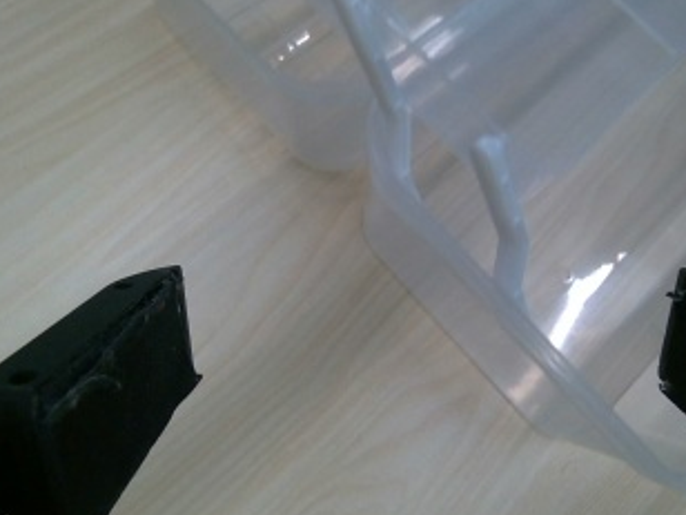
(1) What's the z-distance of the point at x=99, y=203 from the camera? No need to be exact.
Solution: Roughly 27 centimeters.
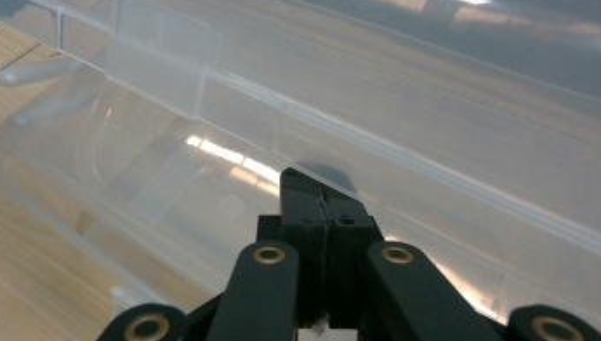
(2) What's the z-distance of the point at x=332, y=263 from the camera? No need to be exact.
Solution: Roughly 8 centimeters.
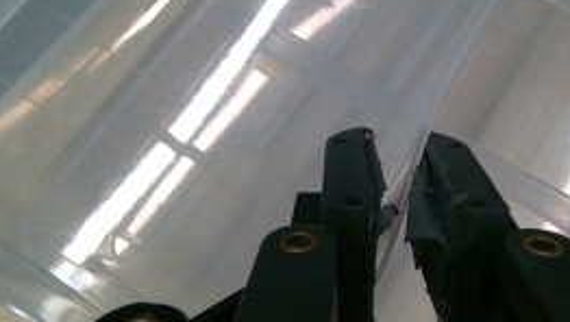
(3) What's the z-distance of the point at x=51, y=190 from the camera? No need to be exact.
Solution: Roughly 30 centimeters.
